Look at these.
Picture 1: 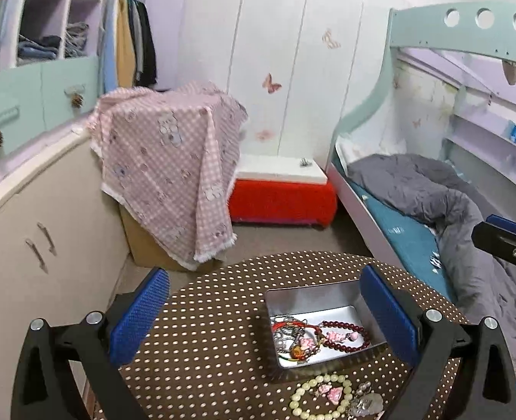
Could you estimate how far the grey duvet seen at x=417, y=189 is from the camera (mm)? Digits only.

1074

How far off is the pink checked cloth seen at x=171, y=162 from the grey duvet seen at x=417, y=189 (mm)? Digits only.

1208

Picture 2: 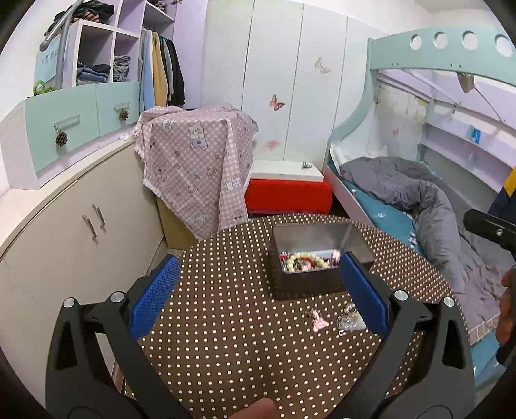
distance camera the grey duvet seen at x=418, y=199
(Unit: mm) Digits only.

894

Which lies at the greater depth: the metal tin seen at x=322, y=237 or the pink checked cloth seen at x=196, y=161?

pink checked cloth

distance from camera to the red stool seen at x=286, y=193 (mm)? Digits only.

1454

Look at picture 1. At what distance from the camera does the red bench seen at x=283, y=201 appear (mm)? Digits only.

1415

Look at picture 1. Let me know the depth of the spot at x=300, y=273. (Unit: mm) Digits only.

356

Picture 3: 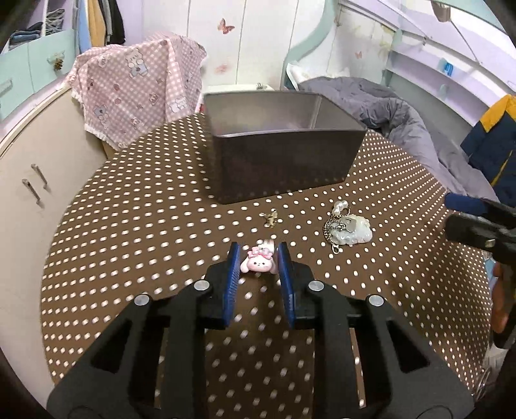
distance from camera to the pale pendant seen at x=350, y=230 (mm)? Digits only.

153

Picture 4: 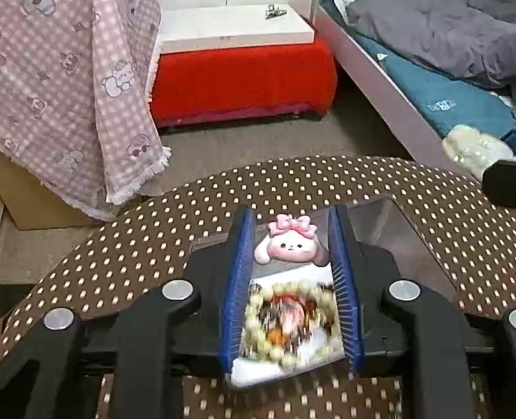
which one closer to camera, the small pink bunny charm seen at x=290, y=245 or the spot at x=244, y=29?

small pink bunny charm seen at x=290, y=245

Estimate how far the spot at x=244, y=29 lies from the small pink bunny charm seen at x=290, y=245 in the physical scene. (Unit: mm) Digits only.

1314

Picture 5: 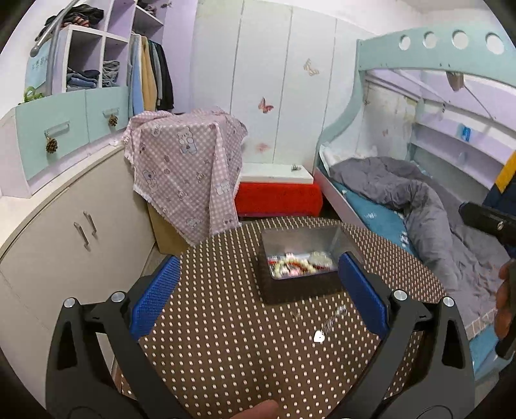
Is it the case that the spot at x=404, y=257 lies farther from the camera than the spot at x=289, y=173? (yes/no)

no

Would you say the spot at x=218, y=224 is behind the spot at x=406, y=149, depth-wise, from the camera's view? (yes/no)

no

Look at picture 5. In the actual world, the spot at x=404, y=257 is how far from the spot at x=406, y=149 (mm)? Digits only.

1995

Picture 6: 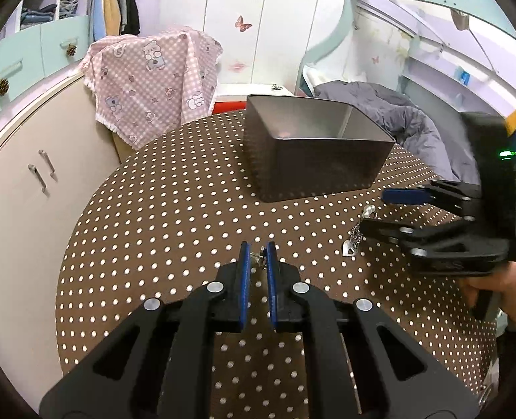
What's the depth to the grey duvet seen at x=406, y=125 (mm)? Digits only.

829

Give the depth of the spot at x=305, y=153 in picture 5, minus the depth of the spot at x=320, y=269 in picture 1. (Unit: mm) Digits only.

1318

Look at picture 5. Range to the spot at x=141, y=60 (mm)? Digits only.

756

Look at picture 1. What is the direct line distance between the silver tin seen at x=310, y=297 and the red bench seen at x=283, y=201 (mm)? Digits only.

1162

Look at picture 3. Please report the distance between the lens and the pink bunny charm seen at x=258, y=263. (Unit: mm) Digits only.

123

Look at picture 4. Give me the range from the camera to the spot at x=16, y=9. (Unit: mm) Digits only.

626

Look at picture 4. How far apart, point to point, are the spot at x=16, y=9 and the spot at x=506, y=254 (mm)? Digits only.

907

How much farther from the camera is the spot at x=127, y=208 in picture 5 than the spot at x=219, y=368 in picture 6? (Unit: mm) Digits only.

719

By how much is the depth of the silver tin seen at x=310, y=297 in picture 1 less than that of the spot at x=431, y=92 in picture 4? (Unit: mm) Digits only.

722

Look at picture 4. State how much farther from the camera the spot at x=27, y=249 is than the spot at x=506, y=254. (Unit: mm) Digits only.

752

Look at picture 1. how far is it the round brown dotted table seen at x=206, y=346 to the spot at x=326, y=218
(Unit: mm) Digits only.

1383

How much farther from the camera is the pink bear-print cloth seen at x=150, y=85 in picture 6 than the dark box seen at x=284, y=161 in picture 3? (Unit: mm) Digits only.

481

